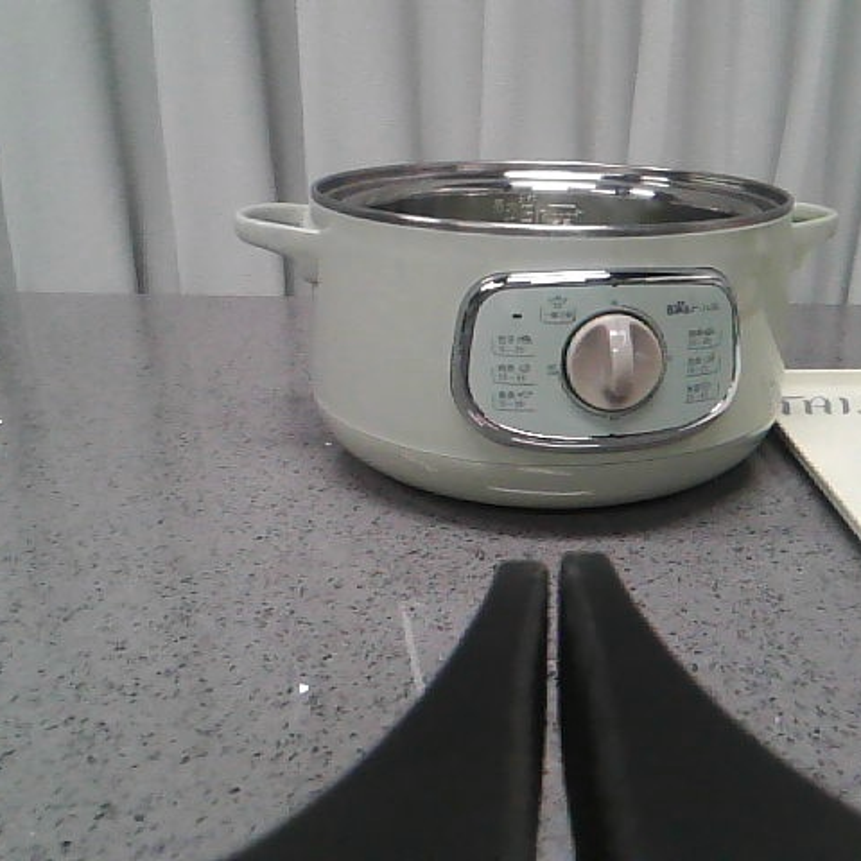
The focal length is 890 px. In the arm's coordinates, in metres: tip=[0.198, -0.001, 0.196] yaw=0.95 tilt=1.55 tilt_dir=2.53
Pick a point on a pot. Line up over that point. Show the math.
Pot: at (544, 336)
Going straight down, the gripper lands: below the image
Error right in the image ≈ 0.003 m
Error up in the image ≈ 0.231 m
Image right, in the arm's axes = (cos(yaw), sin(yaw)) = (cos(0.95), sin(0.95)) = (0.582, 0.813)
Image up, in the arm's axes = (-sin(yaw), cos(yaw)) = (-0.813, 0.582)
Move = error right × image right + error up × image up = 0.003 × (0.582, 0.813) + 0.231 × (-0.813, 0.582) = (-0.186, 0.137) m
Goal = tip + move = (0.198, -0.001) + (-0.186, 0.137) = (0.012, 0.136) m
Distance to move = √((-0.186)² + 0.137²) = 0.231 m
Lined up before the move (within 0.02 m)? 0.231 ≥ 0.02, so no
